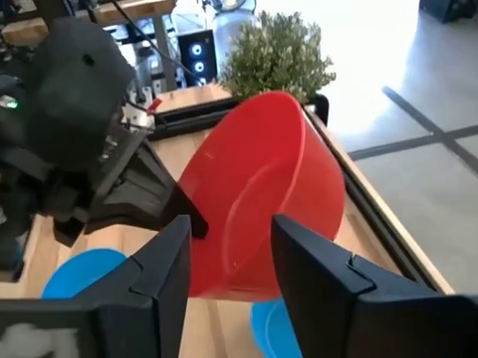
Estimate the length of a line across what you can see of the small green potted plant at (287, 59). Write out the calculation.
True size: about 16.3 cm
Edge pixels: (232, 44), (334, 73)
Size in pixels = sqrt((334 - 232)^2 + (73 - 44)^2) = 106 px
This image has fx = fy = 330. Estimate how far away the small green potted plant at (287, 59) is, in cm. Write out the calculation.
Distance from the camera = focal length * true size / size in pixels = 330 * 16.3 / 106 = 50.7 cm
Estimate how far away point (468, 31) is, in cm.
256.9
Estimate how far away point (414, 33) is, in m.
2.69
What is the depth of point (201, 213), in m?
0.23
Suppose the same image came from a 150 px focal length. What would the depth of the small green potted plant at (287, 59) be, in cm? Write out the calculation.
Distance from the camera = focal length * true size / size in pixels = 150 * 16.3 / 106 = 23.1 cm
